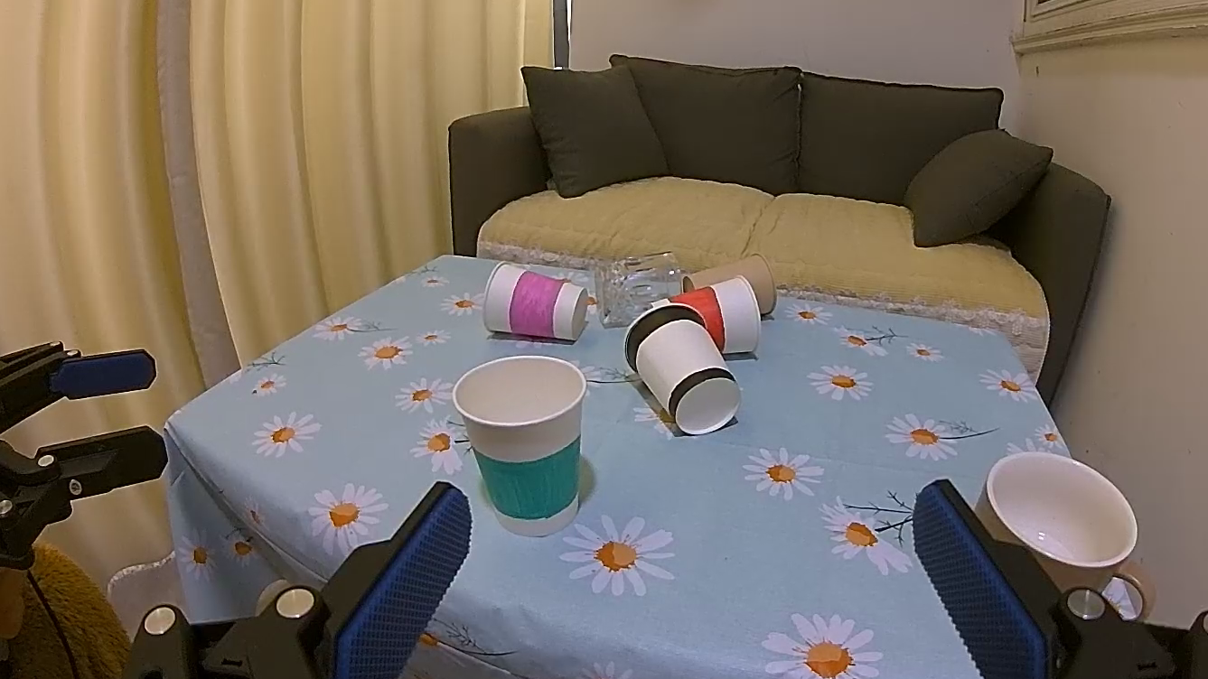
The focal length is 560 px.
**If someone wrongly assumed the black-banded cup located at x=686, y=375 and the beige mug were equally far from the camera, would they underestimate or overestimate how big the black-banded cup located at x=686, y=375 is compared with the beige mug?**
underestimate

**Which half, bottom or top, does the beige mug occupy after the frame is given a three-quarter turn anticlockwise?**
bottom

**Wedging a spacer between the beige mug and the pink-banded cup located at x=537, y=300, should it be placed just left or right of the beige mug in the image?**
left

**In OpenGL-style texture coordinates with v = 0 at the bottom of the image, which has the smaller v, the beige mug or the pink-banded cup located at x=537, y=300?**
the beige mug

